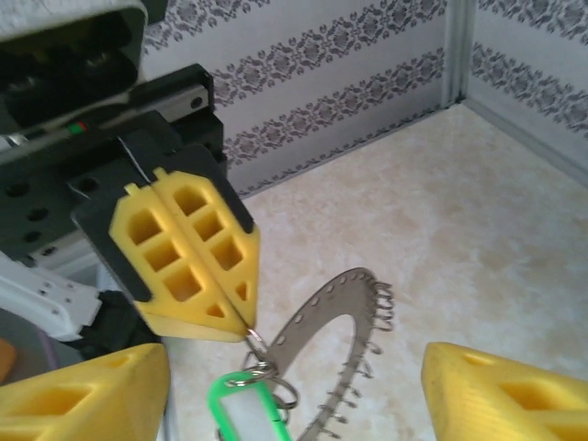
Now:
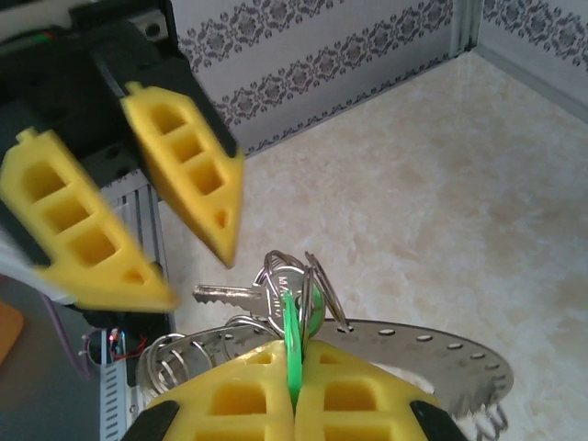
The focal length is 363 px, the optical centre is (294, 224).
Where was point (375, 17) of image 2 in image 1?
[371, 71]
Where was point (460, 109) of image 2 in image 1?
[451, 158]
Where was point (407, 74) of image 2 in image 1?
[401, 122]
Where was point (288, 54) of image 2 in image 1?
[289, 102]
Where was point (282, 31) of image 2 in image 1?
[284, 81]
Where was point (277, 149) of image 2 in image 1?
[276, 189]
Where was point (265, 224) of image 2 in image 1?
[262, 263]
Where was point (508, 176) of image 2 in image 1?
[497, 224]
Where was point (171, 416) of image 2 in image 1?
on the gripper
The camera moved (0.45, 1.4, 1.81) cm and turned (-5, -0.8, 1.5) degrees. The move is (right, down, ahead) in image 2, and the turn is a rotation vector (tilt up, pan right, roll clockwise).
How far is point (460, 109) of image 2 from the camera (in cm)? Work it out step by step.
Same point in image 1: (451, 158)
Lens distortion: small
With the camera's turn undone = (451, 158) rotated by (5, 0.8, -1.5) degrees = (458, 120)
Disparity in y = 120 − 109 = 11 px
Pixels from centre = 120 − 224 = -104 px
Depth = (focal length × move down − pixels from centre × move ahead) ÷ disparity = (363 × 1.4 − (-104) × 1.81) ÷ 11 = (508.2 − (-188.24)) ÷ 11 = 696.44 ÷ 11 = 63.3 cm
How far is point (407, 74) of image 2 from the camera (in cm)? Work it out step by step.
Same point in image 1: (401, 122)
Lens distortion: small
With the camera's turn undone = (401, 122) rotated by (5, 0.8, -1.5) degrees = (407, 83)
Disparity in y = 83 − 74 = 9 px, too small to triangulate
Depth by eye ≈ 79.8 cm
